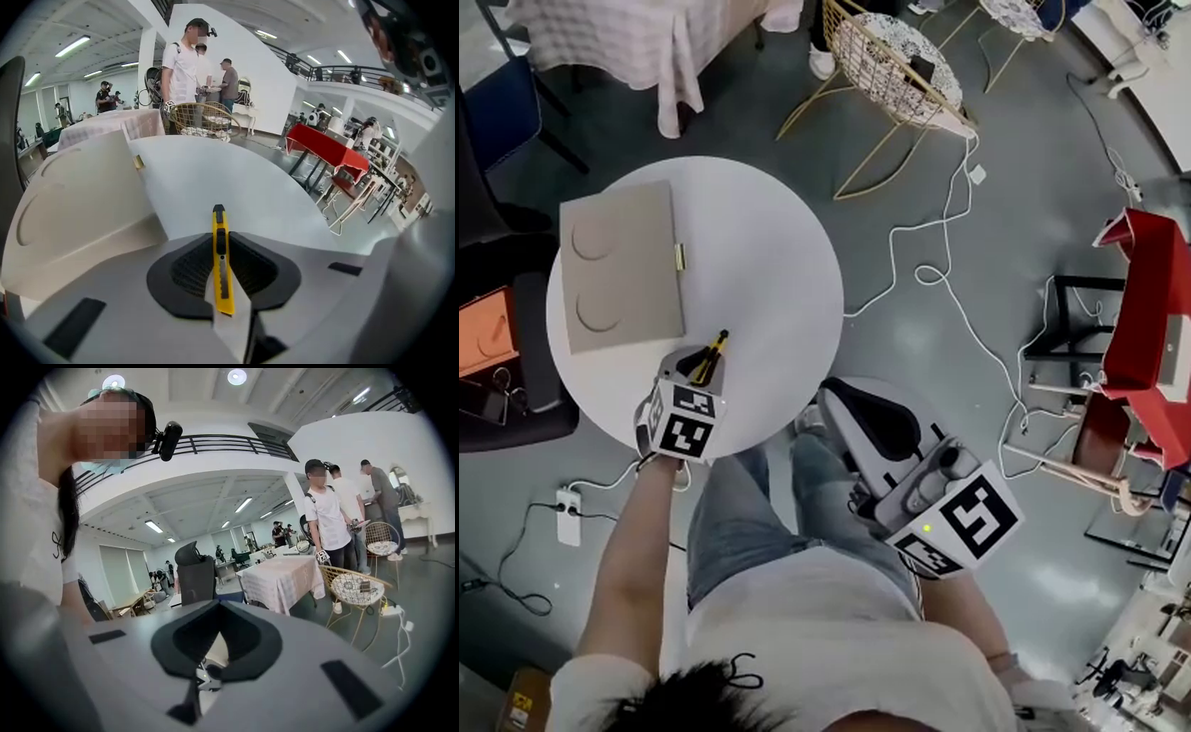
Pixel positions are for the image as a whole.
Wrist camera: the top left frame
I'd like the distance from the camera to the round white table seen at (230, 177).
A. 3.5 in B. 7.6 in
B.
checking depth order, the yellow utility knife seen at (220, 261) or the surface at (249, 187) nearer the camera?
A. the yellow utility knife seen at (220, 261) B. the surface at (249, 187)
A.
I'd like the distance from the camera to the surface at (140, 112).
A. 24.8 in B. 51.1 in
A.
